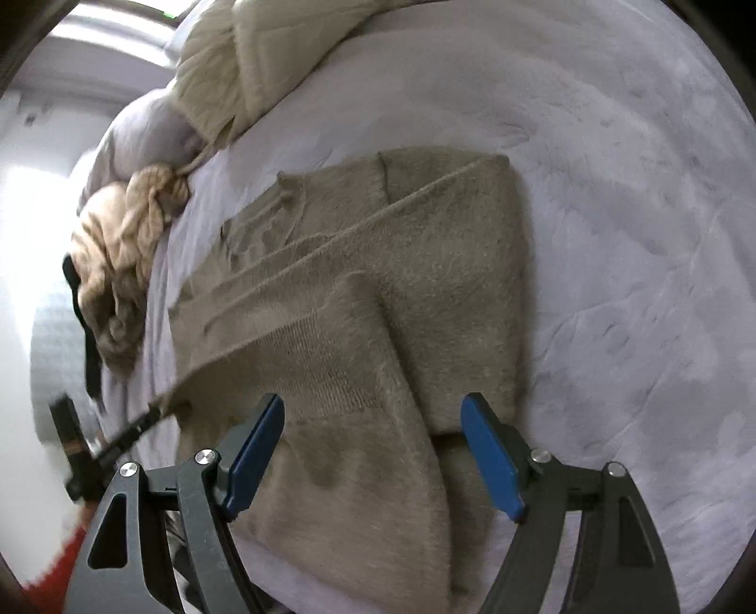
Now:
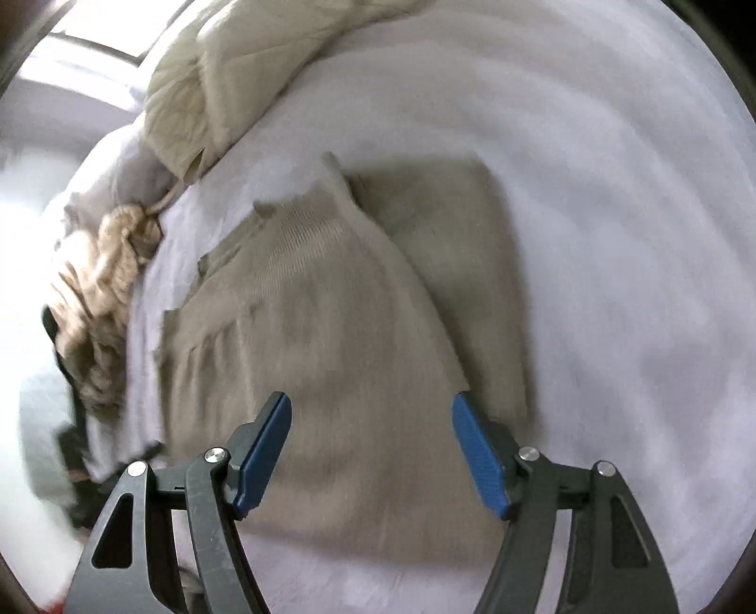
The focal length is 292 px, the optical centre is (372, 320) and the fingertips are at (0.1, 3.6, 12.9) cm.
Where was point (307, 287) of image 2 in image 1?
[321, 268]
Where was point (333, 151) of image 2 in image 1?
[360, 131]
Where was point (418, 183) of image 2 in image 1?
[440, 172]
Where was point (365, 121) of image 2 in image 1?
[395, 103]
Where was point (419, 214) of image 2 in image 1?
[437, 203]
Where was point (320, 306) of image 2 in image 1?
[332, 290]
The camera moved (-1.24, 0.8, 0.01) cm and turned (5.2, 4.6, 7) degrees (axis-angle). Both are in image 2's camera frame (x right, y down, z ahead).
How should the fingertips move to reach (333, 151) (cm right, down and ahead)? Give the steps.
In image 1: (360, 131)
Lens distortion: too large to triangulate
Depth by eye ≈ 22.4 cm
Right of the camera ≈ -3.4 cm
Down from the camera ≈ -14.8 cm
Offset = (right, down, depth) - fingertips = (-3.4, -14.8, 22.4) - (0.1, 3.6, 12.9) = (-3.5, -18.4, 9.5) cm
Would the fingertips close on that exact spot? no
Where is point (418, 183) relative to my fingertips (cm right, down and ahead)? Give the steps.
In image 1: (440, 172)
Lens distortion: large, but it has little effect on this depth
Without the rotation = (440, 172) rotated by (-5.2, -4.6, -7) degrees = (398, 200)
Shift in x = 398 - 418 = -20 px
Pixels from centre = 398 - 372 = 26 px
Depth = (focal length × move right - pixels from centre × move ahead) / shift = (292 × (-1.24) - 26 × 0.01) / (-20) = (-362.08 - 0.26) / (-20) = -362.34 / (-20) = 18.1 cm
Right of the camera ≈ 3.1 cm
Down from the camera ≈ -9.4 cm
Offset = (right, down, depth) - fingertips = (3.1, -9.4, 18.1) - (0.1, 3.6, 12.9) = (3.0, -13.0, 5.2) cm
Would the fingertips close on that exact spot? no
